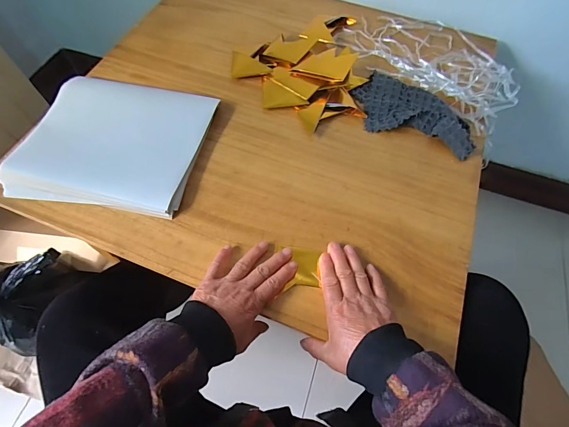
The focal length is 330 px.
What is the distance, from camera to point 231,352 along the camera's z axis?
13.62 inches

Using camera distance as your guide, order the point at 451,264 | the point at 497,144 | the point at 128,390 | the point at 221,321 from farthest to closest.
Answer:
1. the point at 497,144
2. the point at 451,264
3. the point at 221,321
4. the point at 128,390

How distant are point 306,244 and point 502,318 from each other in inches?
10.43

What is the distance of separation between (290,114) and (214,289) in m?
0.312

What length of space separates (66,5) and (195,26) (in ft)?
2.348

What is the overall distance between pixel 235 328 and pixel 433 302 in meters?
0.243

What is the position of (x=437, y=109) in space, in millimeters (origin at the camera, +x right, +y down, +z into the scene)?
(244, -166, 530)

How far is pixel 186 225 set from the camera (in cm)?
44.4

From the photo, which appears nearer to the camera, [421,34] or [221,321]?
[221,321]

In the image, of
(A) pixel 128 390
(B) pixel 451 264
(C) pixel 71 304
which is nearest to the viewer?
(A) pixel 128 390

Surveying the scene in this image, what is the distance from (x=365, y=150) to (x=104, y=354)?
1.398ft

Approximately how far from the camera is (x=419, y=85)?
0.578 m

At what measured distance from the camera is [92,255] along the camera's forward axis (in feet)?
2.635

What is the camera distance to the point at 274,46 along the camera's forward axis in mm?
599

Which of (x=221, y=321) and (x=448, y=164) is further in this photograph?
(x=448, y=164)

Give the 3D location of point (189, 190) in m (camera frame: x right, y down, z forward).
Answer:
(-0.137, -0.034, 0.471)

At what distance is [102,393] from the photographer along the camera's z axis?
0.851 ft

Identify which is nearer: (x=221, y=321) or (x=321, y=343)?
(x=221, y=321)

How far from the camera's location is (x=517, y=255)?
1.037 m

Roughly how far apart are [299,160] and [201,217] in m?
0.170

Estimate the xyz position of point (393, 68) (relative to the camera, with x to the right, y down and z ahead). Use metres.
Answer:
(0.193, -0.260, 0.593)

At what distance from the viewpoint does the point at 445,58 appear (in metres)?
0.609

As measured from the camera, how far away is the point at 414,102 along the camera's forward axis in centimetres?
54.7
